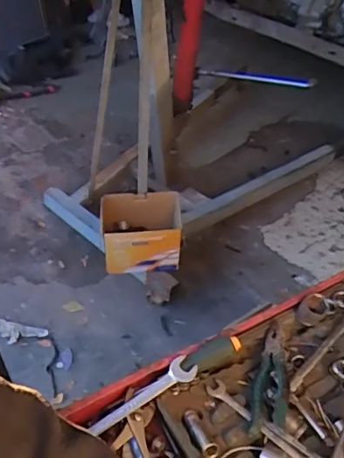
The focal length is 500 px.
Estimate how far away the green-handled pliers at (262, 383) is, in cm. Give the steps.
Opposite edges: (270, 326), (258, 435)
Physical span parallel to the image plane ≈ 16.7 cm
Span in the image = sqrt((270 - 258)^2 + (435 - 326)^2) = 110 px
Depth = focal length * physical span / span in the image = 500 * 16.7 / 110 = 75.9 cm
